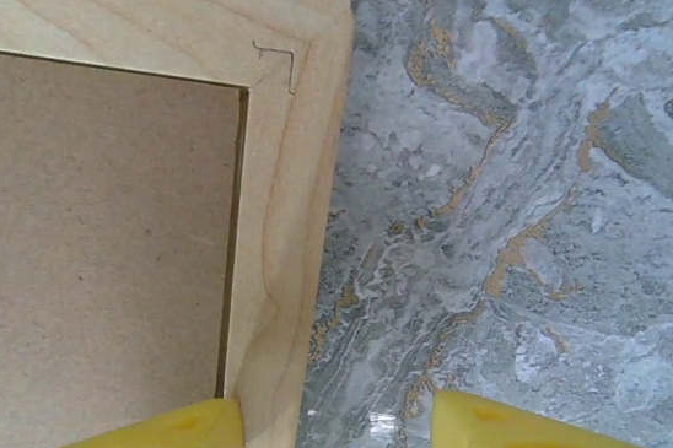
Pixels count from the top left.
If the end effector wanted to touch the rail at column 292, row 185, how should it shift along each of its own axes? Left by 0.3 in, up by 1.7 in, forward by 0.5 in.
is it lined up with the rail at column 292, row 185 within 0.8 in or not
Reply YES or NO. NO.
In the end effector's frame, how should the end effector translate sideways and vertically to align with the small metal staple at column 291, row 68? Left by 0.3 in, up by 2.5 in.
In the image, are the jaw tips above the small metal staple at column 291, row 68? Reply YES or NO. NO.
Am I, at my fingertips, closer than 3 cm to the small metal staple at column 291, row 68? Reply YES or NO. NO.
